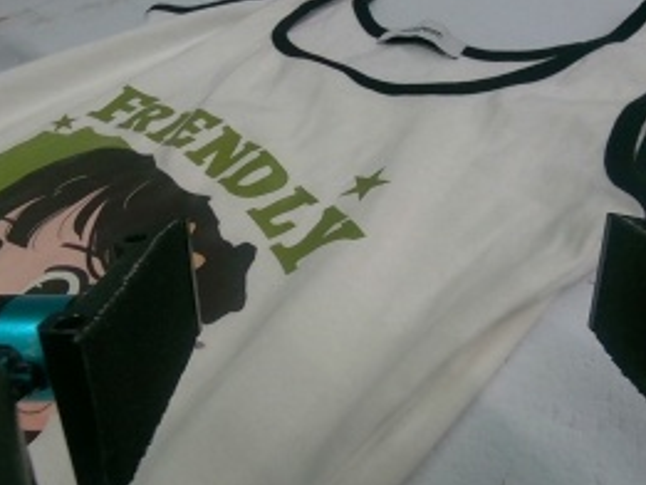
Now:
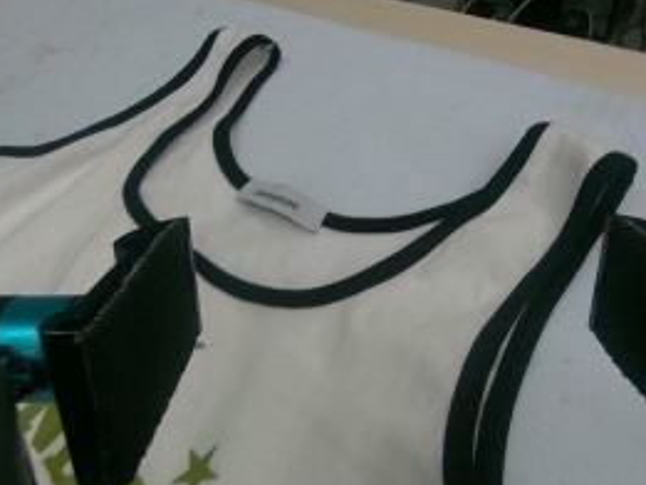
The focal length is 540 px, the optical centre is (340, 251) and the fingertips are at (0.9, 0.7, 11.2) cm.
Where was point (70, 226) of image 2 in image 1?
[223, 55]
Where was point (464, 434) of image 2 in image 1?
[622, 164]
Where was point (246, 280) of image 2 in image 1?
[395, 83]
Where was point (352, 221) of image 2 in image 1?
[490, 53]
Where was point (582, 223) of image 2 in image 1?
out of view
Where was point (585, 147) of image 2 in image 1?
out of view
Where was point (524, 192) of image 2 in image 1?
out of view
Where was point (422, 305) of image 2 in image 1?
[566, 96]
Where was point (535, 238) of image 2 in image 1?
out of view
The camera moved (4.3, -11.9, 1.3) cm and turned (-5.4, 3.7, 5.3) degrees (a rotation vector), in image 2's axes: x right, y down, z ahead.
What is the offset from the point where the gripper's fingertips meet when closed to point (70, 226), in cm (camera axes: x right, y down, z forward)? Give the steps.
Same point in image 1: (223, 55)
Lens distortion: small
With the camera's turn undone = (223, 55) rotated by (5.4, -3.7, -5.3) degrees = (159, 5)
Shift in y = 5 - 226 = -221 px
Pixels from centre = 5 - 251 = -246 px
Depth = (focal length · move down - pixels from centre · move ahead) / shift = (540 · (-11.9) - (-246) · 1.3) / (-221) = (-6426 - (-319.8)) / (-221) = -6106.2 / (-221) = 27.6 cm
Right of the camera = (x - centre x) · depth / focal length = (70 - 340) · 27.6 / 540 = -13.8 cm
Down from the camera = (y - centre y) · depth / focal length = (226 - 251) · 27.6 / 540 = -1.3 cm
Offset = (right, down, depth) - fingertips = (-13.8, -1.3, 27.6) - (0.9, 0.7, 11.2) = (-14.7, -2.0, 16.4) cm
Between the fingers? no
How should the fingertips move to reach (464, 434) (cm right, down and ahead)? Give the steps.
Same point in image 1: (622, 164)
Lens distortion: small
With the camera's turn undone = (622, 164) rotated by (5.4, -3.7, -5.3) degrees = (573, 90)
Shift in y = 90 - 434 = -344 px
Pixels from centre = 90 - 251 = -161 px
Depth = (focal length · move down - pixels from centre · move ahead) / shift = (540 · (-11.9) - (-161) · 1.3) / (-344) = (-6426 - (-209.3)) / (-344) = -6216.7 / (-344) = 18.1 cm
Right of the camera = (x - centre x) · depth / focal length = (464 - 340) · 18.1 / 540 = 4.2 cm
Down from the camera = (y - centre y) · depth / focal length = (434 - 251) · 18.1 / 540 = 6.1 cm
Offset = (right, down, depth) - fingertips = (4.2, 6.1, 18.1) - (0.9, 0.7, 11.2) = (3.3, 5.4, 6.9) cm
Between the fingers? no
